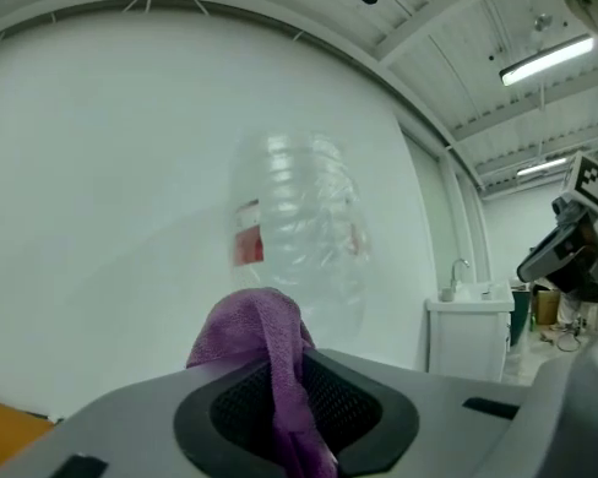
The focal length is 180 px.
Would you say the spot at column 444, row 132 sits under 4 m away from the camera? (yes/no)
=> yes
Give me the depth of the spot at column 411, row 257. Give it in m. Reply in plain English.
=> The distance from the camera to the spot at column 411, row 257 is 1.078 m.
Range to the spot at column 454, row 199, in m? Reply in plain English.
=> Seen from the camera, the spot at column 454, row 199 lies at a depth of 2.502 m.
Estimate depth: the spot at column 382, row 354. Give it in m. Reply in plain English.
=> The spot at column 382, row 354 appears at a camera distance of 0.775 m.
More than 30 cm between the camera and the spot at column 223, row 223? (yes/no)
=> yes
